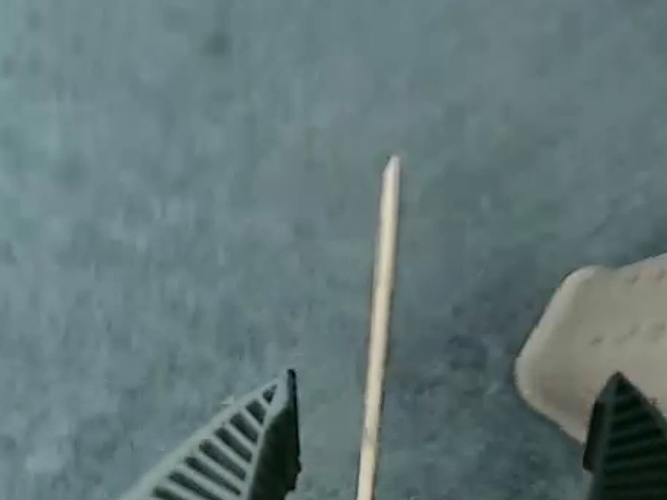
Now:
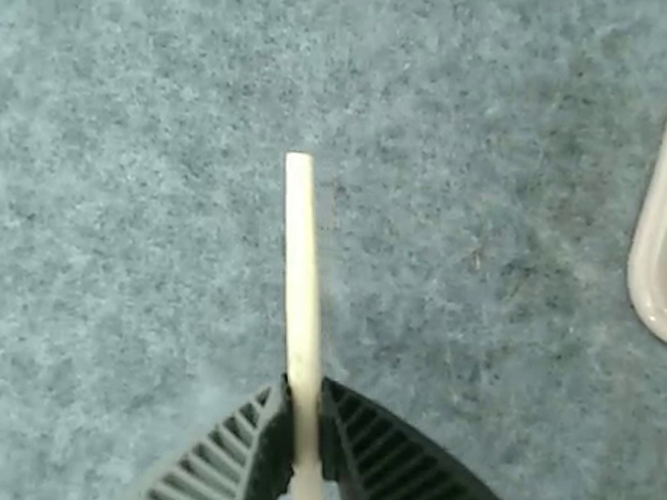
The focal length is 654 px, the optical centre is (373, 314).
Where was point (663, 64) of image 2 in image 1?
[563, 257]
